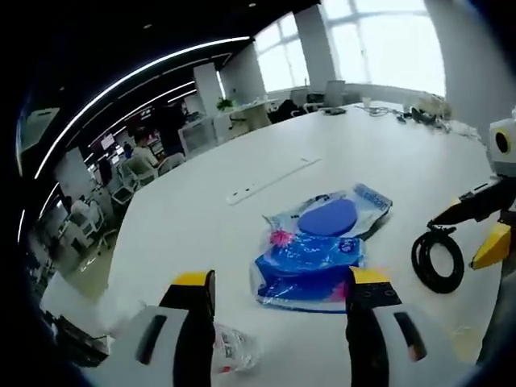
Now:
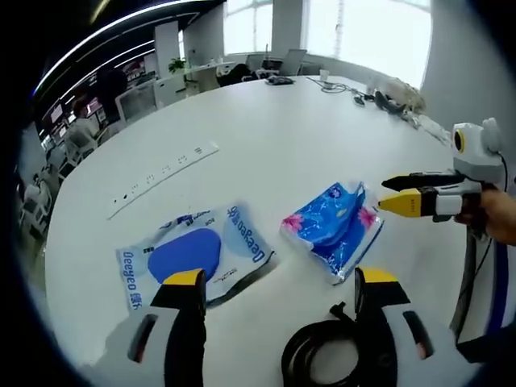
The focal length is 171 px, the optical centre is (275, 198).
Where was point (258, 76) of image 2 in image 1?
[306, 110]
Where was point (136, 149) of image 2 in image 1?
[235, 164]
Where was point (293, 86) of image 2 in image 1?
[346, 115]
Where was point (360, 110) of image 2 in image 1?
[404, 127]
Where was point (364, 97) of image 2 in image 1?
[404, 115]
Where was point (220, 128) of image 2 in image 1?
[312, 148]
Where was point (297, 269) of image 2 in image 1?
[402, 216]
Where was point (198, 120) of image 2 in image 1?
[288, 143]
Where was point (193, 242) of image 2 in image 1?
[335, 207]
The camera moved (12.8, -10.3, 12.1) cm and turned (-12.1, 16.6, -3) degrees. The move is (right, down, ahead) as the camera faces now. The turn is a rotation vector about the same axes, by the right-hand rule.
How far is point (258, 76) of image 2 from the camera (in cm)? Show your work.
Same point in image 1: (306, 110)
Lens distortion: too large to triangulate
Depth ≈ 174.7 cm
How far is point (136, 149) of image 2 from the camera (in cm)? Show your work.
Same point in image 1: (235, 164)
Lens distortion: too large to triangulate
Depth ≈ 37.5 cm
